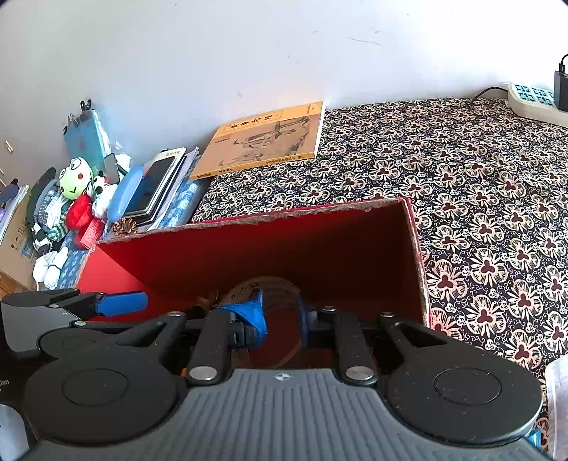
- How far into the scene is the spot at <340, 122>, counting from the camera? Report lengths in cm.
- Roughly 44.9 cm from the viewpoint.
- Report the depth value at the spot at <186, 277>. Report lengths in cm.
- The camera is 24.7 cm from the spot at <186, 277>.
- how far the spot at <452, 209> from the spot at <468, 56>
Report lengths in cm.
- Somewhere around 33.8 cm.
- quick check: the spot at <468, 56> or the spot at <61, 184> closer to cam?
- The spot at <468, 56> is nearer.
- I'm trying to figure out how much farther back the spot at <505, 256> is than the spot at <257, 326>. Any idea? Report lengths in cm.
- 9.3 cm farther.
